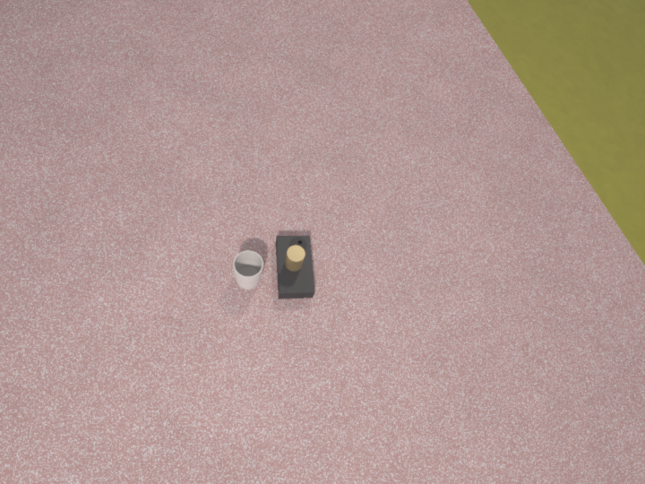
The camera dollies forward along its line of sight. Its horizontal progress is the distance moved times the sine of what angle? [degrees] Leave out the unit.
29
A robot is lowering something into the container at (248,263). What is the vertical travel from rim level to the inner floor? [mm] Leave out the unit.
35
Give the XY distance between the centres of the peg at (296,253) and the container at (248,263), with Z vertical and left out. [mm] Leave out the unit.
52
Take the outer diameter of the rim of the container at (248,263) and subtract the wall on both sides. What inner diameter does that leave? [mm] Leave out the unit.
29
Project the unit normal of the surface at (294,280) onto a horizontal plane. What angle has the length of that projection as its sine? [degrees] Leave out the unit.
0
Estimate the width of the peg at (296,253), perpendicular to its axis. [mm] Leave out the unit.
20
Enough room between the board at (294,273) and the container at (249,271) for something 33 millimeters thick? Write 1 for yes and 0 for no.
0
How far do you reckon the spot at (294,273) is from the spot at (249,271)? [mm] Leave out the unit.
52
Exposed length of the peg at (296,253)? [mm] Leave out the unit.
26
